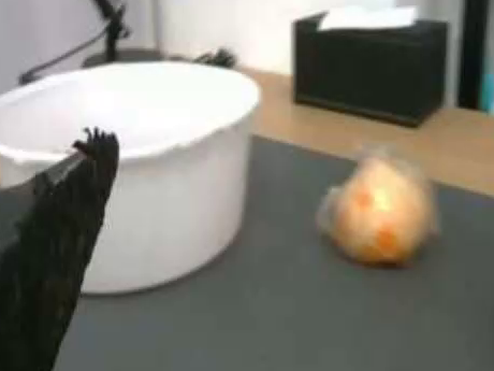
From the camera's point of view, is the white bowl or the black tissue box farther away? black tissue box
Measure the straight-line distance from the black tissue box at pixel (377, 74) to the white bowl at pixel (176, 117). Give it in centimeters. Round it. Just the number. 29
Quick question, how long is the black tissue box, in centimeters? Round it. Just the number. 21
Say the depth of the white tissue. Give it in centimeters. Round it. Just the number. 75
